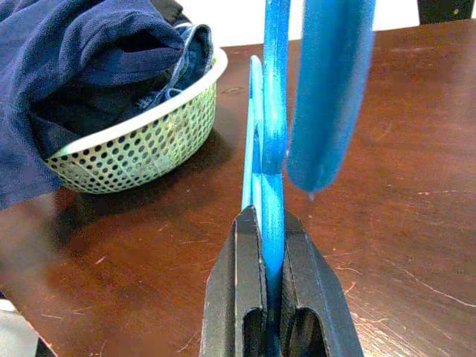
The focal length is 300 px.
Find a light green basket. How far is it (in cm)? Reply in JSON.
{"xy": [123, 156], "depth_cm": 24.8}
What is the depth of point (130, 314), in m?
0.208
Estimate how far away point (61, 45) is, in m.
0.201
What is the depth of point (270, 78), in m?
0.085
